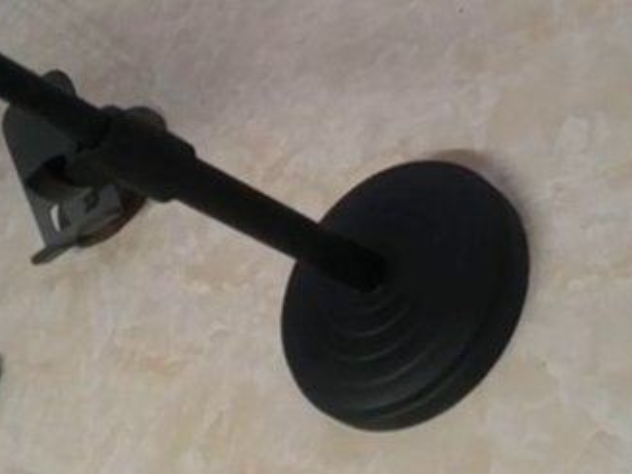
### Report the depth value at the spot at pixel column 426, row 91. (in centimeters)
Somewhere near 44.0 centimeters.

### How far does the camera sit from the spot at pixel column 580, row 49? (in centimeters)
The depth is 38.9 centimeters.

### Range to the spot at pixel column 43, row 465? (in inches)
20.0 inches.

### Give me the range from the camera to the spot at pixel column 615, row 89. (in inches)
14.5 inches.

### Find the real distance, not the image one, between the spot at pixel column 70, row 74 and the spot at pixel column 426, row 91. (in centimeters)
Straight line: 35.5 centimeters.

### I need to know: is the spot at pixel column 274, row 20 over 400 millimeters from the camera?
yes

